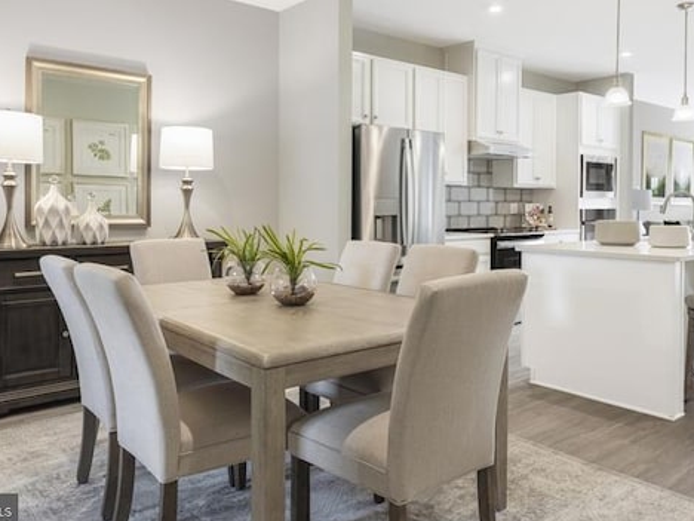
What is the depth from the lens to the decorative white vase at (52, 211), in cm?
332.6
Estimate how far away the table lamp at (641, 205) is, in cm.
606.2
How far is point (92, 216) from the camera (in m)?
3.49
